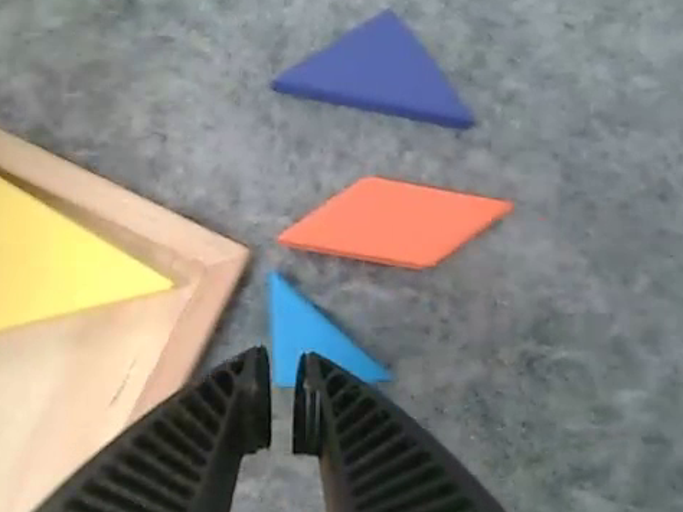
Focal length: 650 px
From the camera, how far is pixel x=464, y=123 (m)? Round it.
Maybe 0.22 m.

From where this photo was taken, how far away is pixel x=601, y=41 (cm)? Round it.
23 cm.

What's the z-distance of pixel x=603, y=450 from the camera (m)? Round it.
It's 0.20 m away.

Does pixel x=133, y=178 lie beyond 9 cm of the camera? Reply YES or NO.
YES

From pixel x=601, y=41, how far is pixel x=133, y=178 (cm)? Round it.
17 cm

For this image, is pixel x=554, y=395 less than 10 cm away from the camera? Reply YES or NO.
NO

